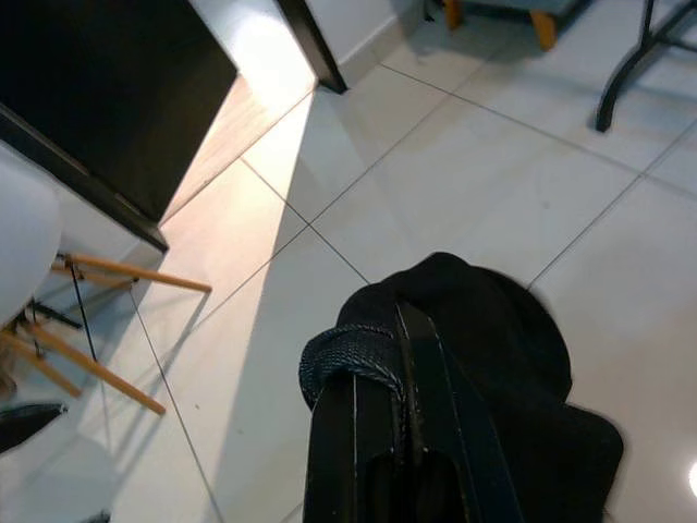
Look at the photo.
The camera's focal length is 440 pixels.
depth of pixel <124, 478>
102 cm
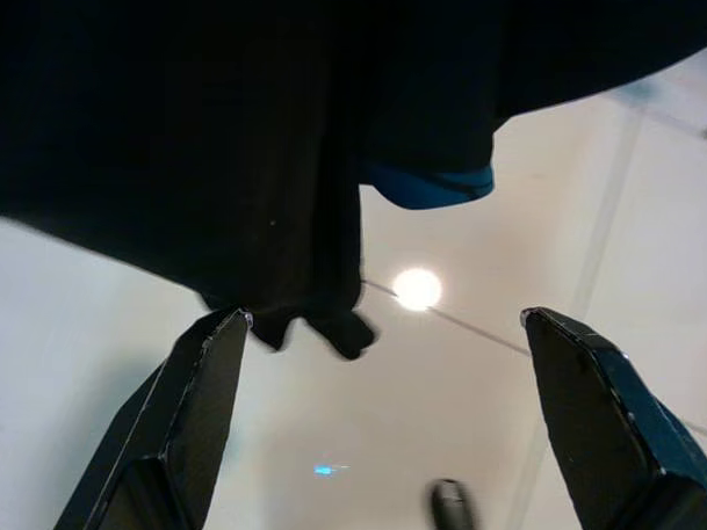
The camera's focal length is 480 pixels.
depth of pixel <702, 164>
88 cm
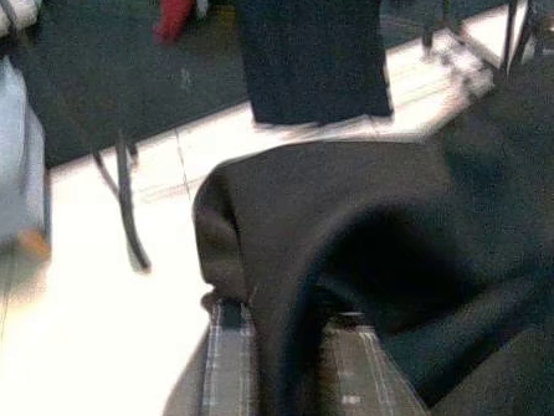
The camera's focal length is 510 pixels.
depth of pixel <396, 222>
9 cm
